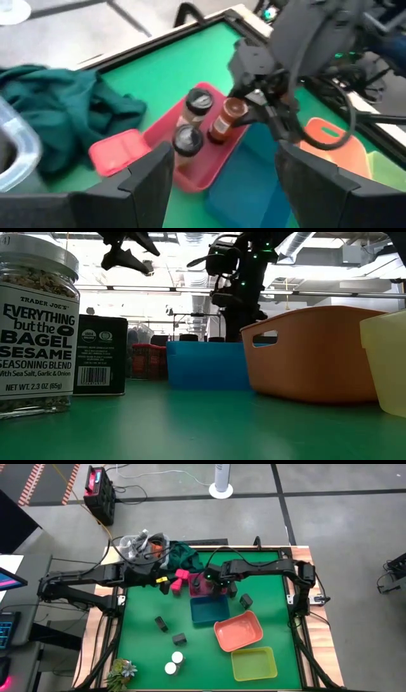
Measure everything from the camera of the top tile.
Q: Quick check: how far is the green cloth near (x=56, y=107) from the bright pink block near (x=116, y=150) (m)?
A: 0.122
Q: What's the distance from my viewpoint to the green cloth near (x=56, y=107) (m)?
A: 0.299
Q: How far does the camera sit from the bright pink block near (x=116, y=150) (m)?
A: 0.268
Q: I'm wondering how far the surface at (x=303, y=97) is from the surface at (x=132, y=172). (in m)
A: 0.635
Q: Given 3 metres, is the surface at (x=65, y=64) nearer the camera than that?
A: Yes
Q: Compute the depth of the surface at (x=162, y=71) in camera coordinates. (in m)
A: 0.481
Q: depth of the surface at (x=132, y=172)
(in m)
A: 0.070
